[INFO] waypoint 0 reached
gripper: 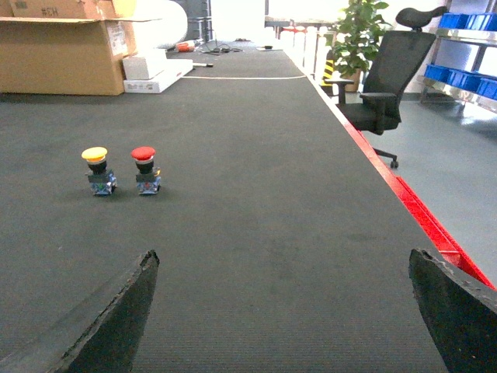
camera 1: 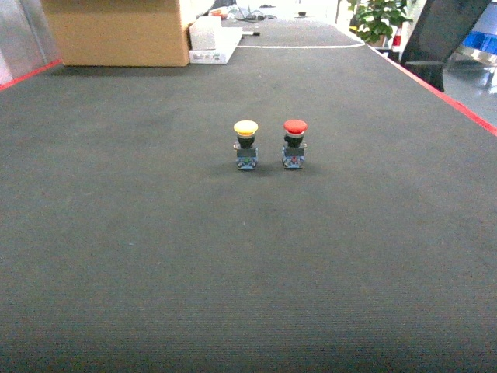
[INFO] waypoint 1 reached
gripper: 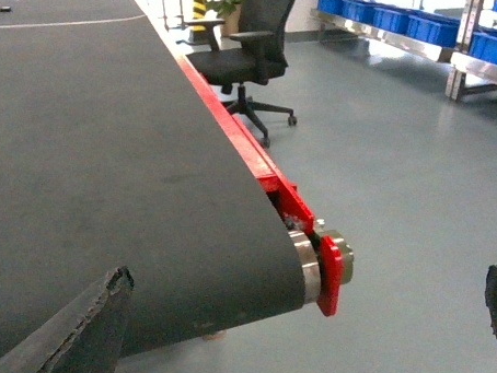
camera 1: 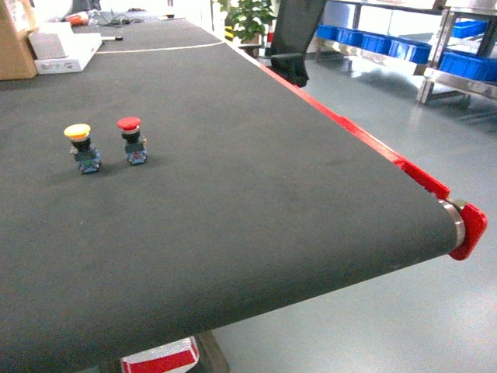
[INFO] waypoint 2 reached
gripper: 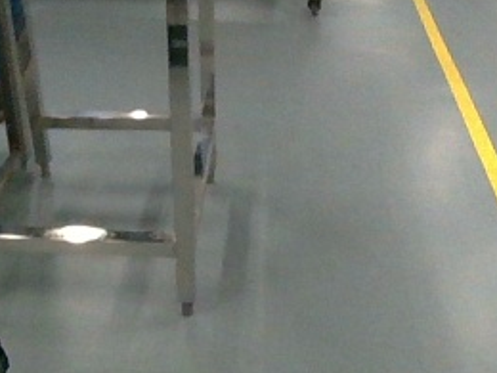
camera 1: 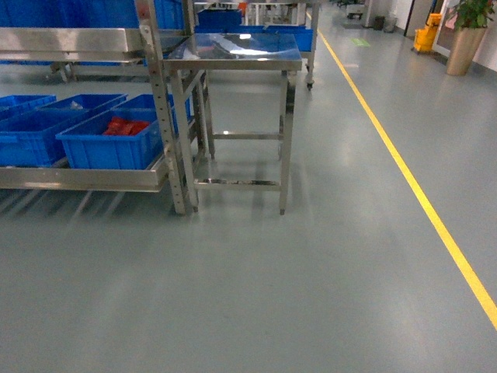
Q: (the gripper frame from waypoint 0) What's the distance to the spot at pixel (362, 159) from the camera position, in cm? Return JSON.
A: {"value_cm": 70.5}
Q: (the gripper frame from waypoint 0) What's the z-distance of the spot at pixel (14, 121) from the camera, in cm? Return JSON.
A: {"value_cm": 89.7}
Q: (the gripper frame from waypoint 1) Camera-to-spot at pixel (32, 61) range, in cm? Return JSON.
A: {"value_cm": 107.8}
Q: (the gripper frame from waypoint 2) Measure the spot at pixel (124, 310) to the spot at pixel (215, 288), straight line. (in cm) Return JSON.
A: {"value_cm": 21.2}
